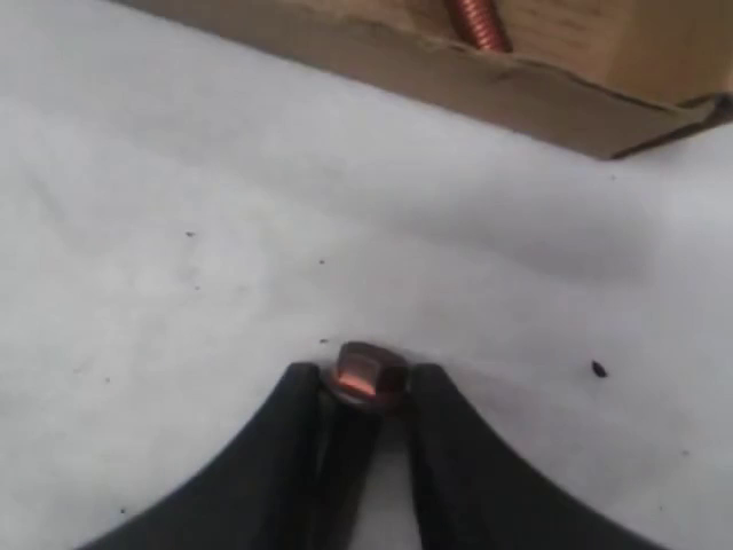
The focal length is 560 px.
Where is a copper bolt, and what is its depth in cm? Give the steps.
Location: (365, 369)
Edges: (336, 359), (402, 394)
Size in the image = √((402 - 336)² + (394 - 359)²) = 75 px
Physical size ≈ 1.5 cm
Distance = focal length · physical size / size in the image = 560 · 1.5 / 75 = 11.2 cm
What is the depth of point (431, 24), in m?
0.130
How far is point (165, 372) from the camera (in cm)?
12.4
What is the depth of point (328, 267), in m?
0.127
